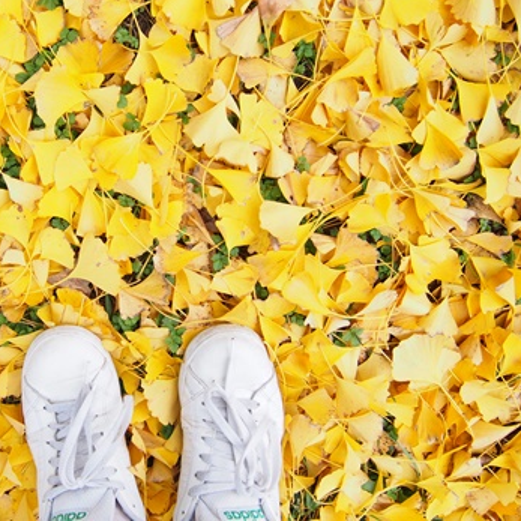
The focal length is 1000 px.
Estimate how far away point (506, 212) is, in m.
0.96
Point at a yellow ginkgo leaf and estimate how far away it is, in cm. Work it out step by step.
Position in the image: (424, 361)
Opposite edges: (392, 368), (458, 353)
Apparent size = sqrt((458 - 392)^2 + (368 - 353)^2) = 68 px
Actual size: about 6.5 cm
Depth = focal length * actual size / apparent size = 1000 * 6.5 / 68 = 95.6 cm
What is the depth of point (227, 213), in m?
0.94
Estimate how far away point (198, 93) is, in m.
0.95
